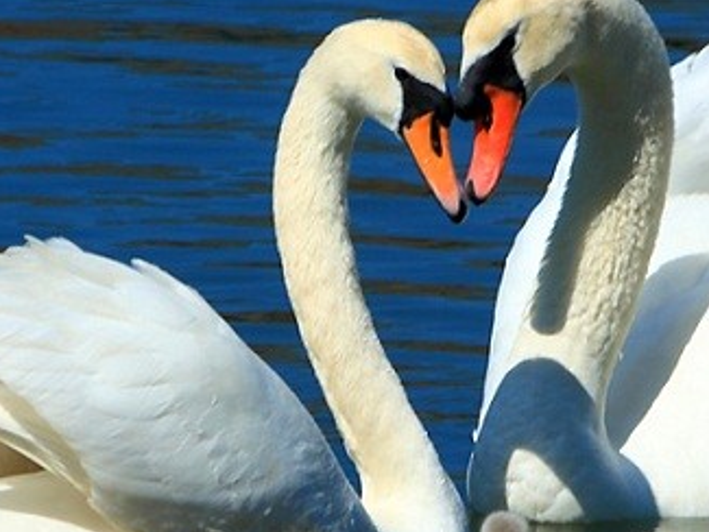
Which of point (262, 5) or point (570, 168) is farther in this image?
point (262, 5)

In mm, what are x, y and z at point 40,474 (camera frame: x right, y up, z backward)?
(-909, -603, -11739)

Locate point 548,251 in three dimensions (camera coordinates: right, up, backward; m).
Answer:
(0.64, 0.05, -13.41)

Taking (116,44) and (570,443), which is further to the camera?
(116,44)

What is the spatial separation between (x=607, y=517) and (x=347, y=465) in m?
1.32

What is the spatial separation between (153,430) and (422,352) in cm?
379

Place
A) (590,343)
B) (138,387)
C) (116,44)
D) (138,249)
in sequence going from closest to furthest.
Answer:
(138,387), (590,343), (138,249), (116,44)

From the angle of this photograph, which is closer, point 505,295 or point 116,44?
point 505,295

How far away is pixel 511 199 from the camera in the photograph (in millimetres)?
17167

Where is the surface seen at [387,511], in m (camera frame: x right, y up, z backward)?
(0.10, -0.75, -12.40)

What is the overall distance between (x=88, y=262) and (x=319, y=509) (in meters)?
0.98

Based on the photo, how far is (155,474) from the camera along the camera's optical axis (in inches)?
438

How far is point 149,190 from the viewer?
16812 millimetres

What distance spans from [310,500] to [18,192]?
542 centimetres

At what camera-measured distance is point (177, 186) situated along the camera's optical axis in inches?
667

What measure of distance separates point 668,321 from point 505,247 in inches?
104

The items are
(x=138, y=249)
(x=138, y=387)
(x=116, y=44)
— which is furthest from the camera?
(x=116, y=44)

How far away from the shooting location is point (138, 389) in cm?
1108

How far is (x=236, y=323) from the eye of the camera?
1508cm

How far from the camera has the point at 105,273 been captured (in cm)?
1137

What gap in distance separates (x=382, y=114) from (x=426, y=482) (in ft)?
3.82

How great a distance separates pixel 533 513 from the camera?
13.0 meters

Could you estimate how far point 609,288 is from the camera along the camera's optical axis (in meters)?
13.3
